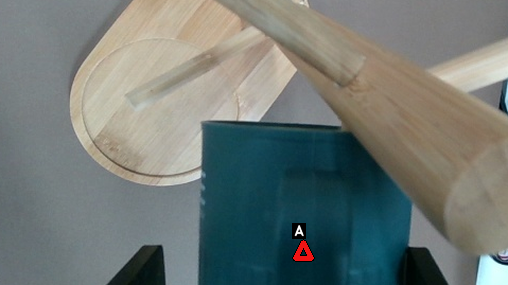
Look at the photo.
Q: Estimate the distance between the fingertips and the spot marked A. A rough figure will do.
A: 6cm from the fingertips.
